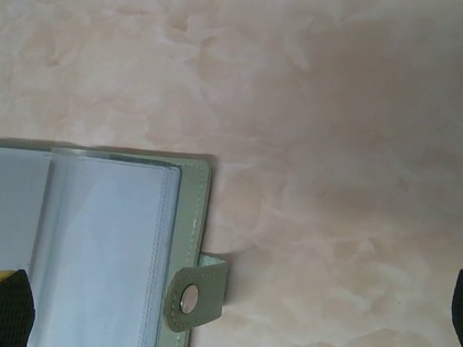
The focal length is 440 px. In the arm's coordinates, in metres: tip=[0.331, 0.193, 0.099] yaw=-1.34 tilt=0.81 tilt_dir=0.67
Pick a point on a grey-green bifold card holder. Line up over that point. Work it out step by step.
Grey-green bifold card holder: at (102, 225)
Spot straight below the gripper: (332, 271)
Offset right in the picture ≈ -0.108 m
Offset up in the picture ≈ 0.019 m
Picture right, in the arm's axes = (cos(yaw), sin(yaw)) = (cos(-1.34), sin(-1.34)) = (0.229, -0.973)
Picture up, in the arm's axes = (-sin(yaw), cos(yaw)) = (0.973, 0.229)
Move = offset right × picture right + offset up × picture up = -0.108 × (0.229, -0.973) + 0.019 × (0.973, 0.229) = (-0.006, 0.109) m
Goal = tip + move = (0.331, 0.193) + (-0.006, 0.109) = (0.325, 0.302) m
Length of the move = √((-0.006)² + 0.109²) = 0.109 m
Lined up already (within 0.02 m)? 0.109 ≥ 0.02, so no
